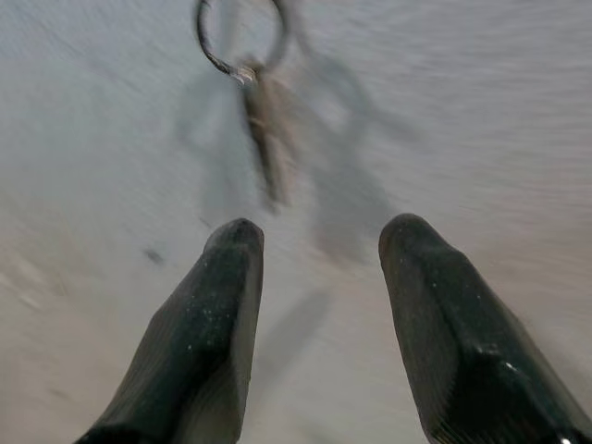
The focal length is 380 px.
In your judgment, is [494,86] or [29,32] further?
[29,32]

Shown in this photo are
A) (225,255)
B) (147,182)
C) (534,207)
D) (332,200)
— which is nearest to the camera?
(225,255)

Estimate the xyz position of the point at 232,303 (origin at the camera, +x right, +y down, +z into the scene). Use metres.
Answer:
(-0.011, 0.015, 0.065)

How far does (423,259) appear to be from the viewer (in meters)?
0.084

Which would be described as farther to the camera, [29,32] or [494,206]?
[29,32]

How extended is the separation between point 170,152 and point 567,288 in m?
0.142

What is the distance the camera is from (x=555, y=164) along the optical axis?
93mm

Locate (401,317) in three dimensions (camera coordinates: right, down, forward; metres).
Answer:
(0.024, 0.023, 0.084)

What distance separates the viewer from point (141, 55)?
13.3 centimetres

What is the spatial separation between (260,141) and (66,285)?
0.178m

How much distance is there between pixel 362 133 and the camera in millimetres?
114

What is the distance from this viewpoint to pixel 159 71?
5.23 inches

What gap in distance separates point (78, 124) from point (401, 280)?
5.95 inches

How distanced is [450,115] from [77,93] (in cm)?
14.4

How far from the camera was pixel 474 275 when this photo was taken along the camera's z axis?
7.7cm

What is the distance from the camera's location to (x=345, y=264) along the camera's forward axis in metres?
0.138

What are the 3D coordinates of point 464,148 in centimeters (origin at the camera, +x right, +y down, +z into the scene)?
(4.5, -1.8, 10.0)

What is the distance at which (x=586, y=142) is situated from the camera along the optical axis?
0.089 meters

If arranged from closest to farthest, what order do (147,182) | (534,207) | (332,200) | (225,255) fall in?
(225,255)
(534,207)
(332,200)
(147,182)

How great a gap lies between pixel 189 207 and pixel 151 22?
0.070 metres

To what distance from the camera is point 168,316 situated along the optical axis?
63mm

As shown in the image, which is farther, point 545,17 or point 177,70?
point 177,70

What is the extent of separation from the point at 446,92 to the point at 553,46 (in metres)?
0.023
